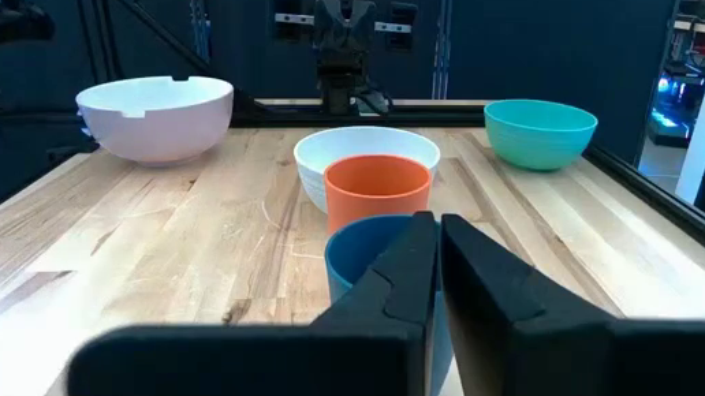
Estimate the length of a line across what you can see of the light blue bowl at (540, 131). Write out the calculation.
Actual size ≈ 13.1 cm
Edge pixels: (487, 129), (589, 140)
Size in the image = √((589 - 487)² + (140 - 129)²) = 103 px
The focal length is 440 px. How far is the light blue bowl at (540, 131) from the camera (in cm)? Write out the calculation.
Distance = focal length × actual size / size in the image = 440 × 13.1 / 103 = 56.0 cm
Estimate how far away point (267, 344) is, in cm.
3.4
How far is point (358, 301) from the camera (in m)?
0.064
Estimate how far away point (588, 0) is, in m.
1.558
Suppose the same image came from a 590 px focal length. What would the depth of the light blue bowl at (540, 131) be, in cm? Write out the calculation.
Distance = focal length × actual size / size in the image = 590 × 13.1 / 103 = 75.0 cm
